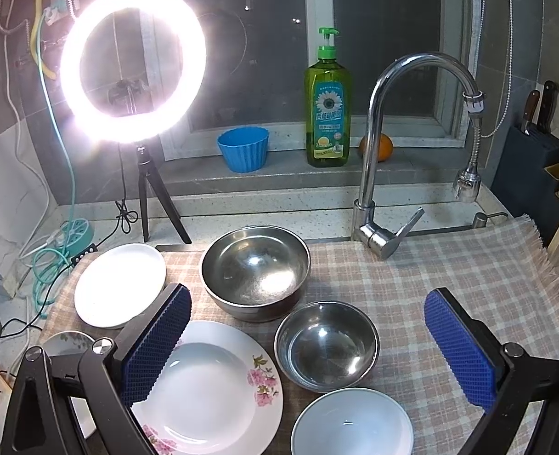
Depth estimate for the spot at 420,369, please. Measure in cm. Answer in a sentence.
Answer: Looking through the camera, the spot at 420,369 is about 28.5 cm away.
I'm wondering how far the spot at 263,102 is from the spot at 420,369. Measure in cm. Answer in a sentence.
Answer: distance from the spot at 420,369 to the spot at 263,102 is roughly 59.9 cm
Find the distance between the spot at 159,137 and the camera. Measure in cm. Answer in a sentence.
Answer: The distance from the camera to the spot at 159,137 is 63.4 cm.
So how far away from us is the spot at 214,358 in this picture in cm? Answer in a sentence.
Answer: The camera is separated from the spot at 214,358 by 31.7 cm.
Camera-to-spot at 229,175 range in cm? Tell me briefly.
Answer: The depth of the spot at 229,175 is 58.5 cm.
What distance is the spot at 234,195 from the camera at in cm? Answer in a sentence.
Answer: From the look of it, the spot at 234,195 is 59.1 cm from the camera.
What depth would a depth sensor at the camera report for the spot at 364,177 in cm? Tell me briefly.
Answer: The scene depth at the spot at 364,177 is 40.2 cm.
